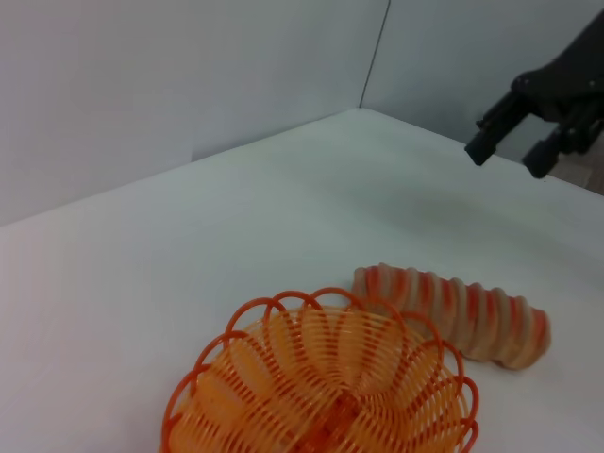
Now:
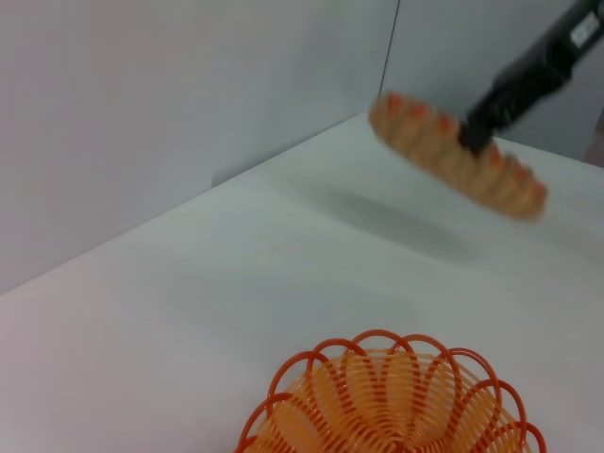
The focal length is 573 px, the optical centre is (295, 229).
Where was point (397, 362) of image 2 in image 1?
[351, 320]
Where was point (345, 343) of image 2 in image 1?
[304, 296]
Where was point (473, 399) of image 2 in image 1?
[417, 357]
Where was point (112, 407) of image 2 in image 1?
[75, 341]
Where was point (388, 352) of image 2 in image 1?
[343, 310]
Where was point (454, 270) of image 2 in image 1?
[415, 257]
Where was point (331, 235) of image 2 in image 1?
[302, 216]
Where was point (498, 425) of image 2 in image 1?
[438, 380]
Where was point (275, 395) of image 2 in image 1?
[232, 332]
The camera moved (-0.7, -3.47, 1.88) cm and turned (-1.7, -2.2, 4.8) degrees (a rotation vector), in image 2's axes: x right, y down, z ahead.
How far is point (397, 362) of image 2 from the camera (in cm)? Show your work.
In image 1: (351, 320)
Lens distortion: small
Without the rotation = (351, 320) rotated by (1.7, 2.2, -4.8) degrees = (380, 297)
Parallax in y = 297 - 362 = -65 px
Pixels from centre = 297 - 229 = 68 px
Depth = (focal length × move down - pixels from centre × move ahead) / parallax = (573 × (-3.47) - 68 × 1.88) / (-65) = (-1988.31 - 127.84) / (-65) = -2116.15 / (-65) = 32.6 cm
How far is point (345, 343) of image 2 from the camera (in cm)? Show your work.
In image 1: (304, 296)
Lens distortion: small
Without the rotation = (304, 296) rotated by (1.7, 2.2, -4.8) degrees = (331, 277)
Parallax in y = 277 - 343 = -66 px
Pixels from centre = 277 - 229 = 48 px
Depth = (focal length × move down - pixels from centre × move ahead) / parallax = (573 × (-3.47) - 48 × 1.88) / (-66) = (-1988.31 - 90.24) / (-66) = -2078.55 / (-66) = 31.5 cm
